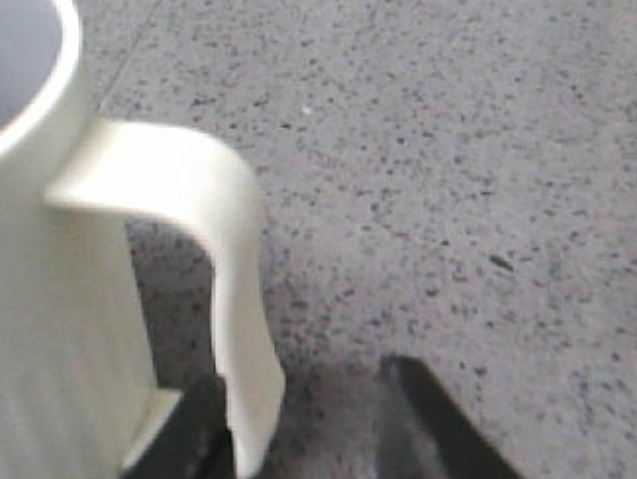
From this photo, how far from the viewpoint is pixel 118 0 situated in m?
0.323

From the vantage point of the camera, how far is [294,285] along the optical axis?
22.0cm

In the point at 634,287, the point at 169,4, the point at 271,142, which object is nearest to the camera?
the point at 634,287

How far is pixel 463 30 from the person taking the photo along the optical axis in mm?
295

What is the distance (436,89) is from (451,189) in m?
0.044

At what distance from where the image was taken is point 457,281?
0.715ft

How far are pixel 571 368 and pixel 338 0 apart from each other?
0.161 metres

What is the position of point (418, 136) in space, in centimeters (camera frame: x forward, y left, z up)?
(25.8, -2.7, 2.8)

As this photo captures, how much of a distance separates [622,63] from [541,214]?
7.1 centimetres

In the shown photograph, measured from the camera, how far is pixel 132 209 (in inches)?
4.78

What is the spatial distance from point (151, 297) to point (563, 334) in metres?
0.092

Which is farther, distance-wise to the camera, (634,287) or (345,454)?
(634,287)

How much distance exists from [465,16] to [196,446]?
0.233 metres

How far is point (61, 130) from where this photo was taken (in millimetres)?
121

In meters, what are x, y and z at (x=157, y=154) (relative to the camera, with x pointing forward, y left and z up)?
(0.126, 0.021, 0.011)

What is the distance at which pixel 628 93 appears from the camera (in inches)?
10.45

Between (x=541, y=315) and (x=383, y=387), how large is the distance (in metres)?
0.106

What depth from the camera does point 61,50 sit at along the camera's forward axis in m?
0.128

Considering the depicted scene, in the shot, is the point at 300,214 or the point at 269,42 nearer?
the point at 300,214

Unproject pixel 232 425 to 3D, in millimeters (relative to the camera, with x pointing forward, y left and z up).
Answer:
(99, 9, -19)

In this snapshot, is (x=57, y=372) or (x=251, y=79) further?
(x=251, y=79)

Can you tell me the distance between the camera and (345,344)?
207mm

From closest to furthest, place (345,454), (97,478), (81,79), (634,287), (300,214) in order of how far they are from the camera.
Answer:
(81,79), (97,478), (345,454), (634,287), (300,214)
